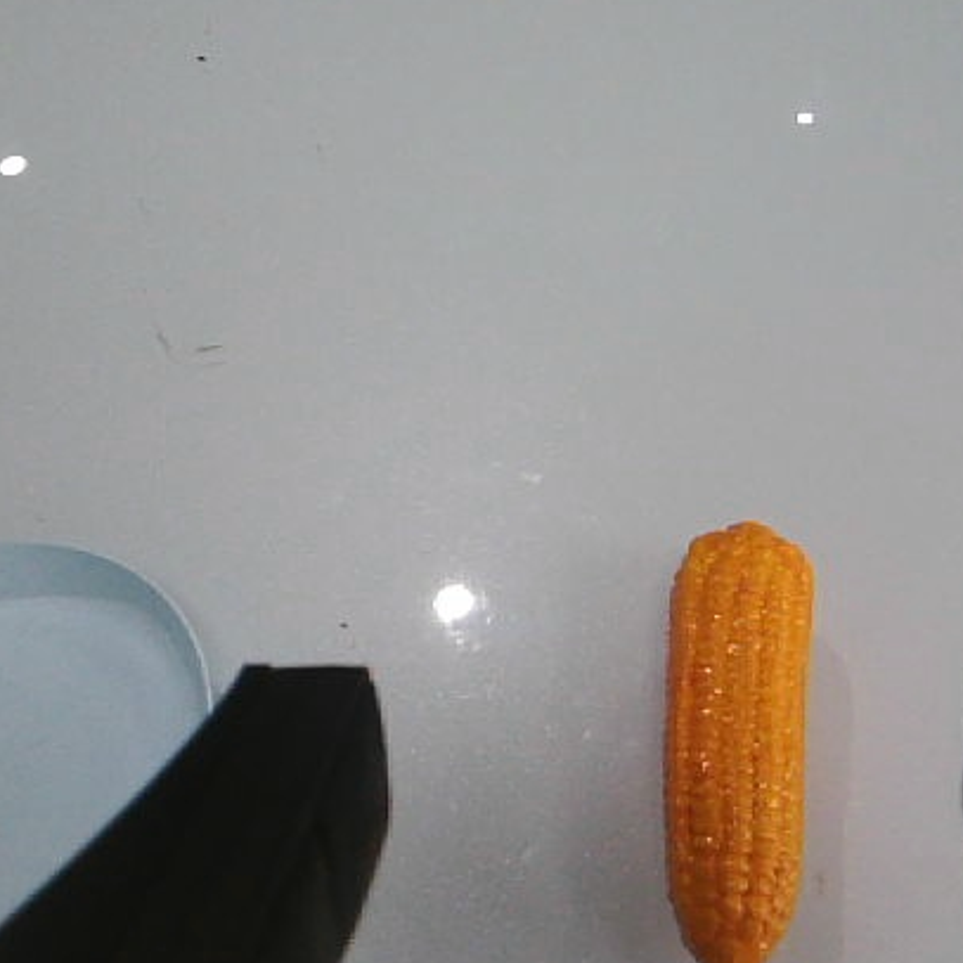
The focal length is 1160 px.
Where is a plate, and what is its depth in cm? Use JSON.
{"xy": [55, 684], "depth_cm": 40.6}
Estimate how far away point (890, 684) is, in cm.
38.9
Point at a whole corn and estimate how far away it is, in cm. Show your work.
Position in the image: (744, 587)
Edges: (667, 752), (804, 757)
Size in the image = √((804 − 667)² + (757 − 752)²) = 137 px
True size ≈ 4.0 cm
Depth = focal length × true size ÷ size in the image = 1160 × 4.0 ÷ 137 = 33.9 cm
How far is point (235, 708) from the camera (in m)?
0.103
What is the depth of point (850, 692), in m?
0.388
